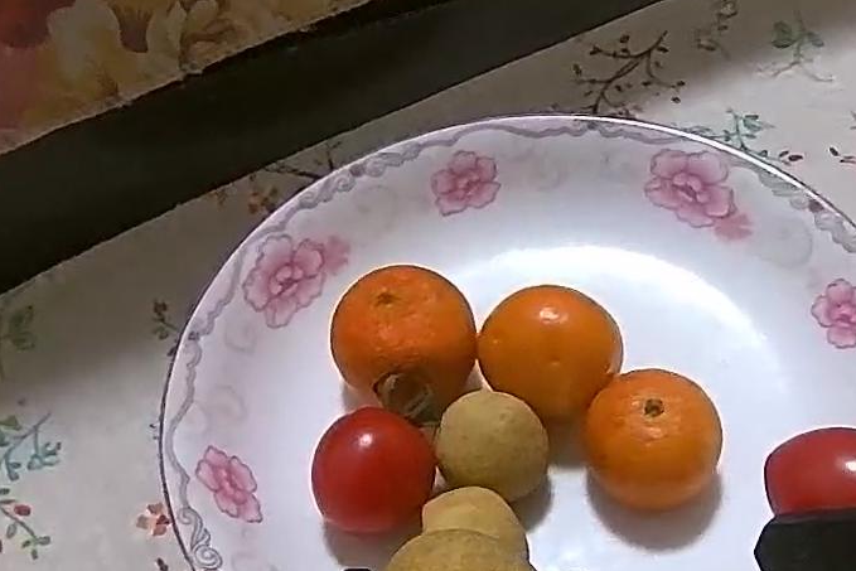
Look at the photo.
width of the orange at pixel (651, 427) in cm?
Approx. 3.1 cm.
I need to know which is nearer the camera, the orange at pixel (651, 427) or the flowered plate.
The orange.
